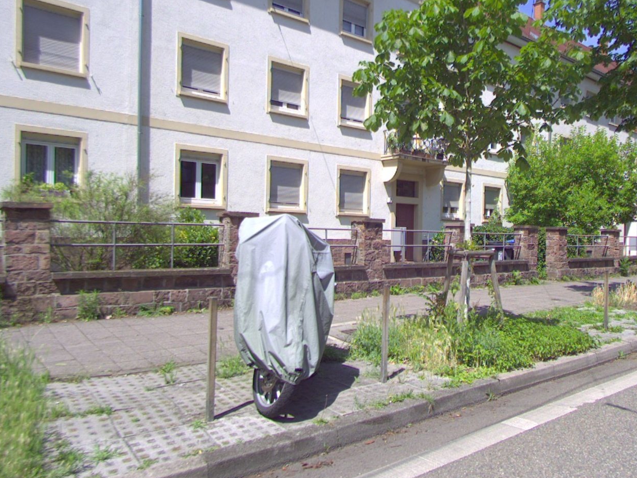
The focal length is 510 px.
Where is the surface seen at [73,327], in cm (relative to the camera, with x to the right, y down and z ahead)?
(-311, 108, 689)

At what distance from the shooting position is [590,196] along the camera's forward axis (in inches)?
835

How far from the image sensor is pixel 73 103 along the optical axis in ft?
42.7

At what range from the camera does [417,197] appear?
19.6m

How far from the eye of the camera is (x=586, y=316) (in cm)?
848

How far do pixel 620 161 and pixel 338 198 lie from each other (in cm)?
1220

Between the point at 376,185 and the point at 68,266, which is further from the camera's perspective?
the point at 376,185

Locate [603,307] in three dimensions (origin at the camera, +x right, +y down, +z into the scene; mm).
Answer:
(5524, 1282, 9405)

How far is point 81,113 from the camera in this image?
13.1 meters

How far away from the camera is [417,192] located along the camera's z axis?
19.7 meters

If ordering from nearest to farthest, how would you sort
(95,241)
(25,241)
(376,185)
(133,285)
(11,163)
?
1. (25,241)
2. (133,285)
3. (95,241)
4. (11,163)
5. (376,185)

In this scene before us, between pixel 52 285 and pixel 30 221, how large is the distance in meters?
0.88

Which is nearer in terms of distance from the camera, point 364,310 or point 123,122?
point 364,310

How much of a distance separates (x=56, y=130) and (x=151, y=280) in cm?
669

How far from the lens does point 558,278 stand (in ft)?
48.2

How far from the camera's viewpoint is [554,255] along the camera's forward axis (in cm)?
1482

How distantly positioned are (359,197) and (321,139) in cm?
250

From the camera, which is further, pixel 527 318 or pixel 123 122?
pixel 123 122

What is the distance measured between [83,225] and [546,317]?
750 centimetres

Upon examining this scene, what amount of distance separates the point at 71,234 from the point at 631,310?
976 centimetres

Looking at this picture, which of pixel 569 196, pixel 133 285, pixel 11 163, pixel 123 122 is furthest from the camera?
pixel 569 196

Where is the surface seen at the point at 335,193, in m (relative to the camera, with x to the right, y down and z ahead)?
(0.63, -1.50, 17.45)

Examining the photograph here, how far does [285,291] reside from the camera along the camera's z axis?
410 centimetres
